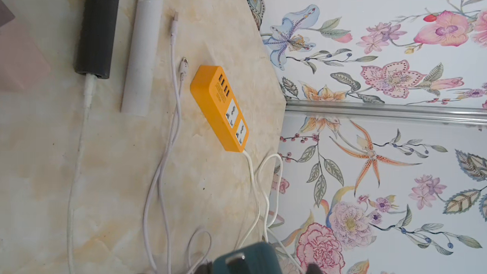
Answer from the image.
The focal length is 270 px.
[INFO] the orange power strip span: 15.4 centimetres
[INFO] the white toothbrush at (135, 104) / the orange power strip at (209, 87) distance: 11.7 centimetres
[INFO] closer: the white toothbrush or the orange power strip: the white toothbrush
